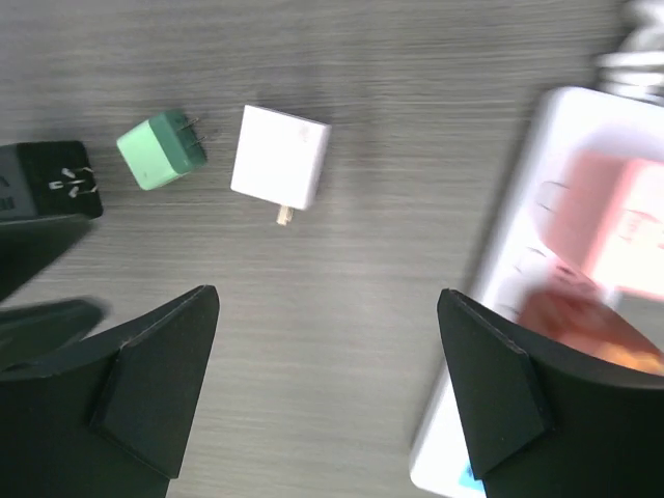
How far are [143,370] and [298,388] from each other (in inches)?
10.43

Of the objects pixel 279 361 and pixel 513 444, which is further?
pixel 279 361

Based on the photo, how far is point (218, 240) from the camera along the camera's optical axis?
31.5 centimetres

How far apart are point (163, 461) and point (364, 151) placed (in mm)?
224

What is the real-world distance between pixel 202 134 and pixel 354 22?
0.130 metres

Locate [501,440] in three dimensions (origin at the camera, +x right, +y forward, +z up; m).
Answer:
(0.039, 0.094, -0.045)

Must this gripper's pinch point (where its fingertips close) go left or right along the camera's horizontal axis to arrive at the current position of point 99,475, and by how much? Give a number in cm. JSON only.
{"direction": "left", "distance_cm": 4.3}

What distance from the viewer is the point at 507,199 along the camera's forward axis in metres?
0.276

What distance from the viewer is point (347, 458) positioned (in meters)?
0.355

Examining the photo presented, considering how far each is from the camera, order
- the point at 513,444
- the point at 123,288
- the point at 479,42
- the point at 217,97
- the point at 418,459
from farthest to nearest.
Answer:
1. the point at 123,288
2. the point at 418,459
3. the point at 217,97
4. the point at 479,42
5. the point at 513,444

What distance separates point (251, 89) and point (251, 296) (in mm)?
155

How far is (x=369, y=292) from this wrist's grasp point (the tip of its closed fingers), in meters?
0.163

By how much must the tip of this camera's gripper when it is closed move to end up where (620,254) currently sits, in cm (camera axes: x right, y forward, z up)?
(13.9, 4.1, 1.5)

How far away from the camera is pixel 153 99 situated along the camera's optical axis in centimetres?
29.2

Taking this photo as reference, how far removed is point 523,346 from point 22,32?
0.381m

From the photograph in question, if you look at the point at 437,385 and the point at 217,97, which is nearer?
the point at 217,97

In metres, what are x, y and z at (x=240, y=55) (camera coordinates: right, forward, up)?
(-0.064, 0.275, 0.132)

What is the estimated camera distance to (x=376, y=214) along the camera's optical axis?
0.958ft

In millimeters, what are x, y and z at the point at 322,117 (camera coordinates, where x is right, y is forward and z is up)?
(-8, 279, 90)

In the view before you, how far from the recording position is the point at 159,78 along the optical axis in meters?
0.288

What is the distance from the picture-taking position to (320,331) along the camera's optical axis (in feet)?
1.064

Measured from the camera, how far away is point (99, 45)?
28.7 centimetres

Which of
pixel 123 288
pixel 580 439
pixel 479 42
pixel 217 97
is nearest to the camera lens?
pixel 580 439

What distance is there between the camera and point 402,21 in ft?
0.838

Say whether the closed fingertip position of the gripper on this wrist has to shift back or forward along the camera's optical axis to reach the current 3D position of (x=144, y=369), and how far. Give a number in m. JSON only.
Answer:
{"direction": "back", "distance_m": 0.056}

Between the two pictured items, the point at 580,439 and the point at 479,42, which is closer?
the point at 580,439

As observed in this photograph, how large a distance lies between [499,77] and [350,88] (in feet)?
0.313
